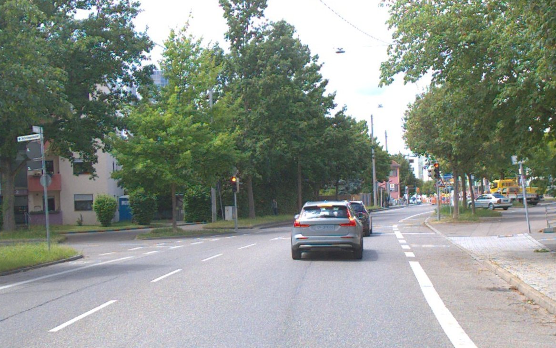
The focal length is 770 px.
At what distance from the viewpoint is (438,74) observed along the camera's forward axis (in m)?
21.1

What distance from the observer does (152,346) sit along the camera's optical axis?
815 centimetres

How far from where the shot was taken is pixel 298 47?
2209 inches

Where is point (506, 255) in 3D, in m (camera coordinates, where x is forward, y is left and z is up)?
(20.92, -6.24, -2.10)

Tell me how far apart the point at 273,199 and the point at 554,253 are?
5244cm

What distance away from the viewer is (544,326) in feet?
31.7

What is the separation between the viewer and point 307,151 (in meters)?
66.4

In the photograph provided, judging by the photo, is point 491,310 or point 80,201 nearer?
point 491,310

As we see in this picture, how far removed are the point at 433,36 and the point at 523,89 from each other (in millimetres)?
2444

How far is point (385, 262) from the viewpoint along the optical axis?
1881 cm

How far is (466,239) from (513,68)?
9363mm

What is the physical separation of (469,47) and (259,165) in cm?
4215

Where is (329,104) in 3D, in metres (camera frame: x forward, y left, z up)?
(67.99, -4.55, 5.83)

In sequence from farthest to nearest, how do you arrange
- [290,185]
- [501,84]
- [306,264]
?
1. [290,185]
2. [501,84]
3. [306,264]

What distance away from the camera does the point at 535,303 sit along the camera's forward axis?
11928 mm

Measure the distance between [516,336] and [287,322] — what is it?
2.75 meters

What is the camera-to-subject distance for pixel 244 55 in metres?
55.7

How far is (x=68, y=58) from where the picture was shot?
42.2 m

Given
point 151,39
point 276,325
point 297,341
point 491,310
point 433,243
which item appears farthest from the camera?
point 151,39

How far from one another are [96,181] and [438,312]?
5248 centimetres

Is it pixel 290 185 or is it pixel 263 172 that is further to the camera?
pixel 290 185

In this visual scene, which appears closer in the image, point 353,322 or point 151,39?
point 353,322

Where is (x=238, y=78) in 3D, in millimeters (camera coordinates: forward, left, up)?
(62320, 3141, 7326)
